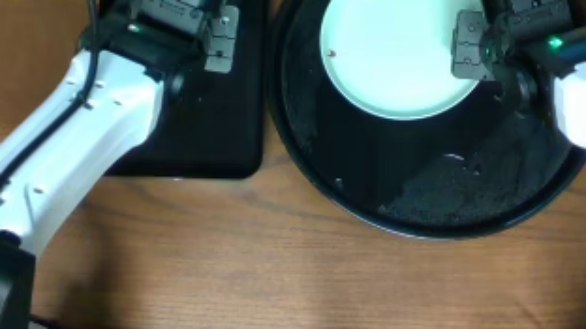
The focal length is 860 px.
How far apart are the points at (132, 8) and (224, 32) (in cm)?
8.7
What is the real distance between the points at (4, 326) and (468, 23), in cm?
51.9
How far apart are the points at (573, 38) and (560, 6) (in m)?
0.050
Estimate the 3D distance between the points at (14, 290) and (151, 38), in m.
0.235
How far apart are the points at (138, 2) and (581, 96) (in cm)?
39.3
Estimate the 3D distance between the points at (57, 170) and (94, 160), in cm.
4.2
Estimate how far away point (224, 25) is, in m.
0.788
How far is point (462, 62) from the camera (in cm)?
81.3
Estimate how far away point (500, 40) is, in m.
0.737
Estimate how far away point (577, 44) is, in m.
0.633
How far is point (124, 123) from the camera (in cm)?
56.1
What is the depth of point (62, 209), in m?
0.512
